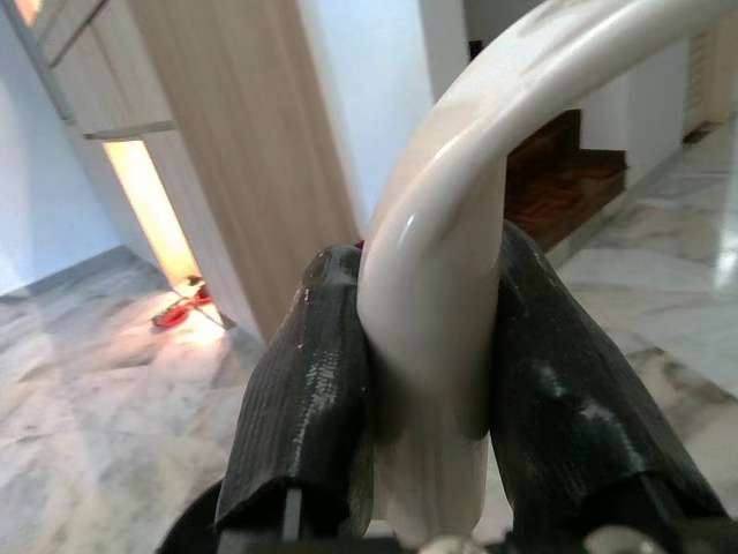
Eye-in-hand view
- Does the surface at (171, 34) fall at a range of less than 200 centimeters from the camera?
- yep
- How far is it from the surface at (725, 386) over to the surface at (459, 431)? No need to be exact.
- Straight line: 118 centimeters.
- What's the 3D distance the surface at (171, 34) to the surface at (394, 364)? No need to be exact.
- 118 centimeters or so.
- What's the distance from my viewpoint to the surface at (400, 386)? No need to be exact.
- That's 7 centimeters.
- How far off is the surface at (725, 386) from whoever took this picture? No need to be exact.
- Around 97 centimeters.
- From the surface at (424, 319), how far is the surface at (491, 350)? No need to be exact.
- Around 1 centimeter.
- So how far away from us is the surface at (491, 350) in this picture? No need to be exact.
- I'd say 6 centimeters.
- Please tell me the depth of the surface at (459, 431) as seen from the camera. No need to be exact.
- 7 centimeters or so.
